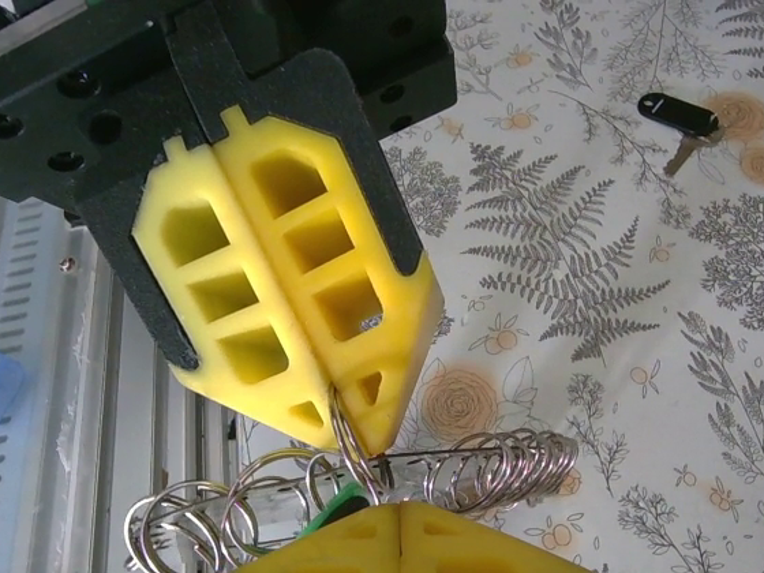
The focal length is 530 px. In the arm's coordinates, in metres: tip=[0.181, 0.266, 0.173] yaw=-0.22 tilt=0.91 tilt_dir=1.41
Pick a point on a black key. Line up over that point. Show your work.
Black key: pixel (676, 115)
Where the gripper would land: (428, 568)
Gap right in the image ≈ 0.167 m
Gap up in the image ≈ 0.249 m
Image right, in the arm's axes = (cos(yaw), sin(yaw)) = (cos(-0.22), sin(-0.22)) = (0.976, -0.218)
Image up, in the arm's axes = (-sin(yaw), cos(yaw)) = (0.218, 0.976)
Move = gap right × image right + gap up × image up = 0.167 × (0.976, -0.218) + 0.249 × (0.218, 0.976) = (0.217, 0.207) m
Target = tip + move = (0.181, 0.266) + (0.217, 0.207) = (0.398, 0.473) m
Length of the move = √(0.217² + 0.207²) = 0.300 m
Lined up to begin with (within 0.02 m)? 0.300 ≥ 0.02, so no
